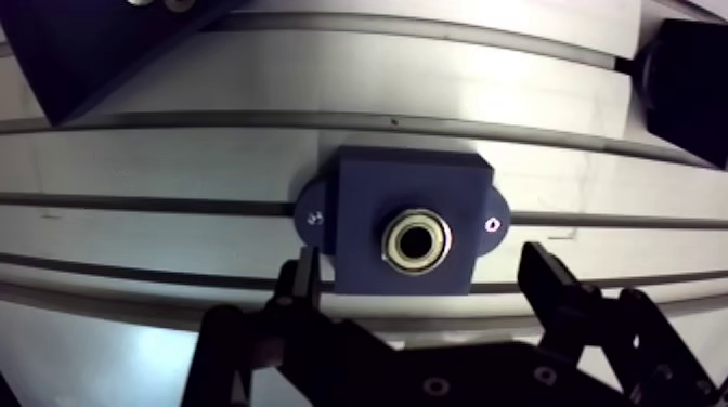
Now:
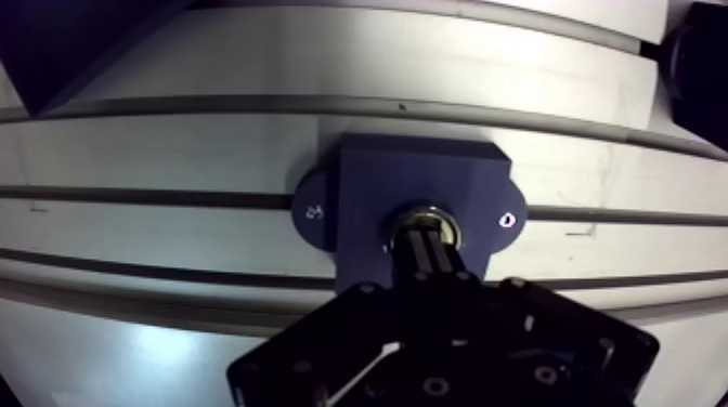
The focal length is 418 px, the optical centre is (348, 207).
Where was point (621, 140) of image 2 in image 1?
[598, 149]
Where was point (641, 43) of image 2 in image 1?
[616, 59]
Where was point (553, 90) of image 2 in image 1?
[532, 104]
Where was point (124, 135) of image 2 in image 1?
[136, 147]
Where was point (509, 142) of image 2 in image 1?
[493, 153]
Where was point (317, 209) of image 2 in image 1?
[318, 215]
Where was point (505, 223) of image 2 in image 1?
[490, 227]
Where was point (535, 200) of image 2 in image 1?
[518, 206]
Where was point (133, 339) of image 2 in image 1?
[137, 340]
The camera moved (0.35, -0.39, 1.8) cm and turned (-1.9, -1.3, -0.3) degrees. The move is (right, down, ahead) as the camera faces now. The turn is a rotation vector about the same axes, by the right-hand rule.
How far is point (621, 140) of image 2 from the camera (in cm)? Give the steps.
In image 1: (598, 149)
Lens distortion: too large to triangulate
Depth ≈ 19.6 cm
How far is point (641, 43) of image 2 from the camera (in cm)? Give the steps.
In image 1: (616, 59)
Lens distortion: too large to triangulate
Depth ≈ 17.5 cm
